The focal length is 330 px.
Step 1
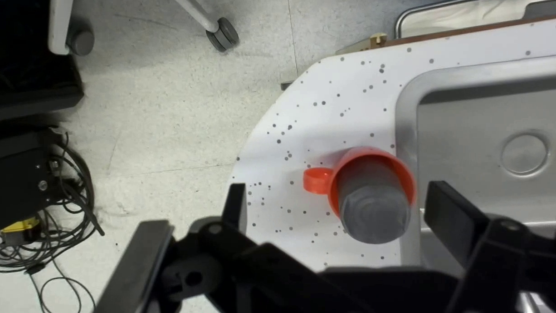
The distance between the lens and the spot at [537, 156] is 30.5 centimetres.
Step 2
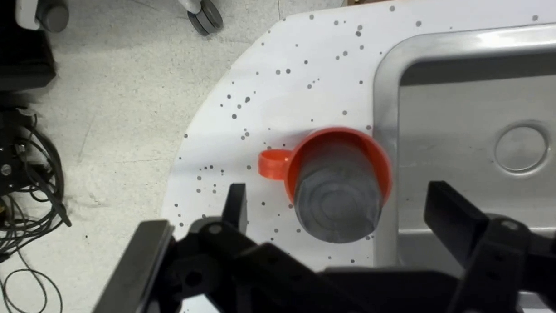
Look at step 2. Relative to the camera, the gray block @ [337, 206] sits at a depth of 15.5 centimetres.
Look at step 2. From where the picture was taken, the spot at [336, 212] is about 15.6 centimetres away.
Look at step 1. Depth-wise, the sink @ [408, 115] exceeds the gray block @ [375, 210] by 5.2 centimetres.
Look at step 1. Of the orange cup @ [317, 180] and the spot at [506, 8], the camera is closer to the orange cup @ [317, 180].
